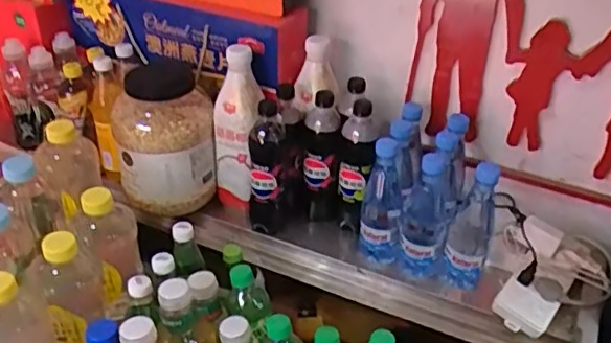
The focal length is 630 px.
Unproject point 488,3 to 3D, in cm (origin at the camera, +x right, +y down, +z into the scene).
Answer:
(28.3, -26.0, 97.8)

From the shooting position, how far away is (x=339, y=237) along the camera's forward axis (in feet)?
3.684

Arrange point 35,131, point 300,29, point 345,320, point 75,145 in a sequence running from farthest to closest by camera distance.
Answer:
point 35,131 > point 345,320 > point 300,29 > point 75,145

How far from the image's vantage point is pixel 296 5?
3.473 feet

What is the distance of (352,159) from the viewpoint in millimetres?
1028

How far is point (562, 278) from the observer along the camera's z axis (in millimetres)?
991

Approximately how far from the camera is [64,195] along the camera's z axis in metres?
0.995

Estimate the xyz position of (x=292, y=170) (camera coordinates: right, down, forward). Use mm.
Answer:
(-22, -1, 1081)

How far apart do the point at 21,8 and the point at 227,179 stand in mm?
612

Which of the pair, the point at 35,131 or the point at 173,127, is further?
the point at 35,131

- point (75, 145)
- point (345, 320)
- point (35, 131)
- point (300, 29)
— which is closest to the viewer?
point (75, 145)

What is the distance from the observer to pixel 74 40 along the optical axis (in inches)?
47.01

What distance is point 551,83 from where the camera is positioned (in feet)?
3.284

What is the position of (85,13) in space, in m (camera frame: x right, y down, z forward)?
(-0.406, -0.292, 1.162)

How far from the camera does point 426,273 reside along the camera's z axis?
1006 millimetres

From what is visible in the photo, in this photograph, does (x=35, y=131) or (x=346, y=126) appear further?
(x=35, y=131)

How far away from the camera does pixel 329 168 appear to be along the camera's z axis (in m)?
1.058

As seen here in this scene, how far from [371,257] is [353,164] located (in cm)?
15.8

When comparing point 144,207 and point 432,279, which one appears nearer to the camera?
point 432,279

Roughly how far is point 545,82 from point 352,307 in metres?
0.516

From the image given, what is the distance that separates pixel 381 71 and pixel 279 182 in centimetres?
25.8

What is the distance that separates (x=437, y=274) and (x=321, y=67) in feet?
1.269

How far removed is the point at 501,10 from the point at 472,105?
6.35 inches
